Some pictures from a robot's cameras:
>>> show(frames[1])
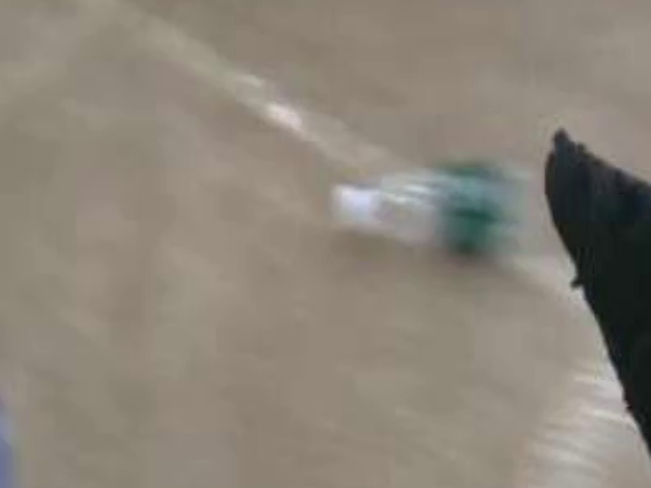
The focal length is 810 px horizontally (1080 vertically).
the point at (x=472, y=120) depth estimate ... 967 mm.
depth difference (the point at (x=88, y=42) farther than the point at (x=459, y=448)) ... 293 mm.
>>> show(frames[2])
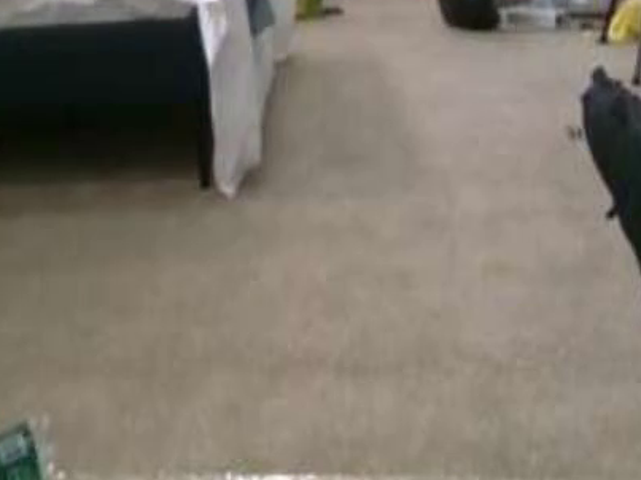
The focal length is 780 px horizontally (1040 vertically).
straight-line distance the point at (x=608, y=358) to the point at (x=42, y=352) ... 874 mm.
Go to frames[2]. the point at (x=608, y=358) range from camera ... 1221 mm.
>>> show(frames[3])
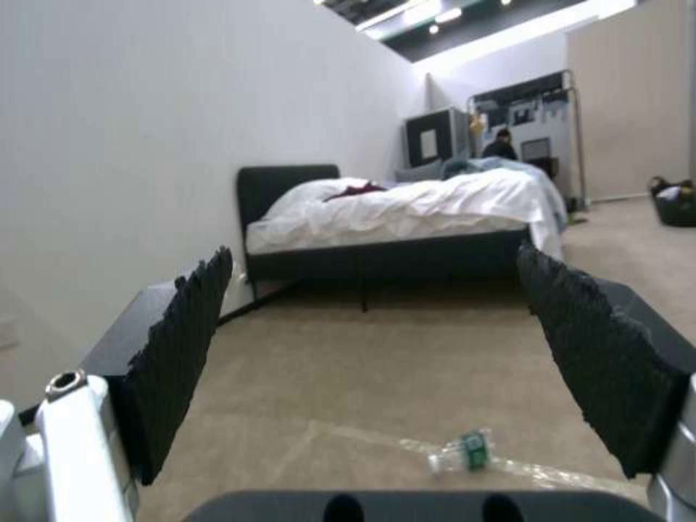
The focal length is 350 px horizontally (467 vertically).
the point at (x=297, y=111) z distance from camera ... 3402 mm.
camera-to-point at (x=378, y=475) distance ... 937 mm.
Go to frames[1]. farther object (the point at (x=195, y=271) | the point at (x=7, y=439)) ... The point at (x=195, y=271).
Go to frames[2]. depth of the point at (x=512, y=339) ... 1276 mm.
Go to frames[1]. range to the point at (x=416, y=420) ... 729 mm.
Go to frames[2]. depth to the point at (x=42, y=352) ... 1258 mm.
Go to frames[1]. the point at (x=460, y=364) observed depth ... 767 mm.
